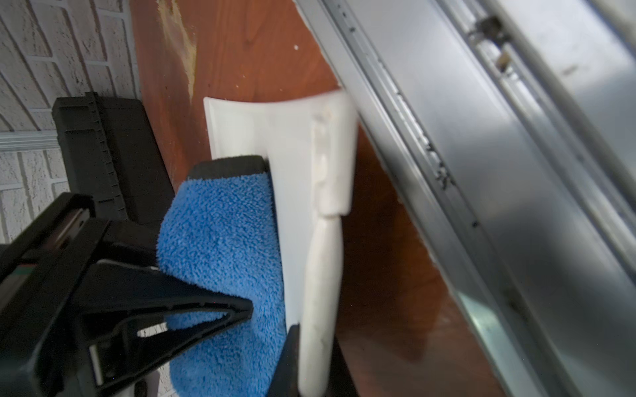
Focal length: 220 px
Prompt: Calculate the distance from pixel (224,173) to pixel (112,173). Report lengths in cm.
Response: About 53.4 centimeters apart.

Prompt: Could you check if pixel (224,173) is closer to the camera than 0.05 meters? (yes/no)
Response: no

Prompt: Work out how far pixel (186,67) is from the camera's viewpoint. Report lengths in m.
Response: About 0.261 meters.

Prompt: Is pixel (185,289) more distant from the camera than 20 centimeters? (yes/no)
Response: no

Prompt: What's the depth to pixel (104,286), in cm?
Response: It's roughly 10.1 centimeters from the lens.

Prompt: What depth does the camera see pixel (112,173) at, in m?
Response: It's roughly 0.485 meters from the lens.

